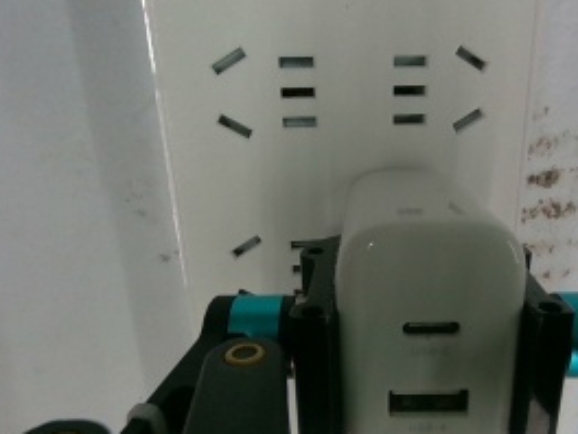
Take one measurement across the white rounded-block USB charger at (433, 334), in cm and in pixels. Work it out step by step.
True size ≈ 2.9 cm
Opposite edges: (339, 323), (515, 344)
Apparent size = √((515 - 339)² + (344 - 323)²) = 177 px
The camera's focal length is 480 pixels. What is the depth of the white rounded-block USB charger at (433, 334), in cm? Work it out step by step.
Distance from the camera = focal length · true size / apparent size = 480 · 2.9 / 177 = 7.9 cm
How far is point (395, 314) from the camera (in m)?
0.075
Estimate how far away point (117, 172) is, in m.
0.132
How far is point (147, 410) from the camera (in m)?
0.067
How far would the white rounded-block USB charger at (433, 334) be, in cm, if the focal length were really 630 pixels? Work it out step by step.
Distance from the camera = focal length · true size / apparent size = 630 · 2.9 / 177 = 10.3 cm
